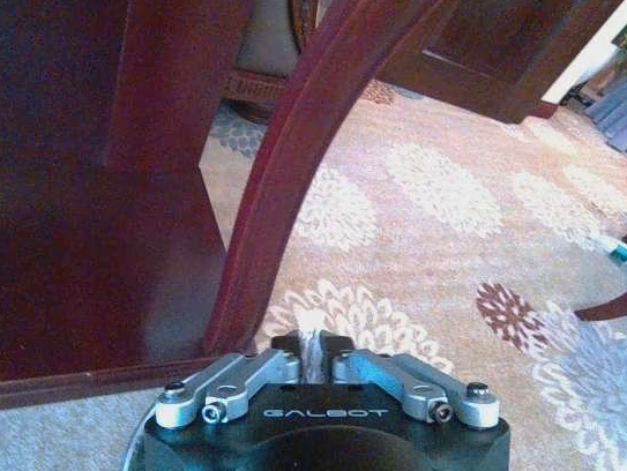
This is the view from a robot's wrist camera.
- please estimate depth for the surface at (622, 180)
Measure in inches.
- 96.4in.
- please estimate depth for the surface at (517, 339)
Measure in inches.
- 44.2in.
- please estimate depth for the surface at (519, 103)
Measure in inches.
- 87.5in.
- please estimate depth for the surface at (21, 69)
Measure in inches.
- 26.4in.
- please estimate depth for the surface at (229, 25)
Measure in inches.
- 28.8in.
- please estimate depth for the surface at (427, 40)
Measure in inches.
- 74.8in.
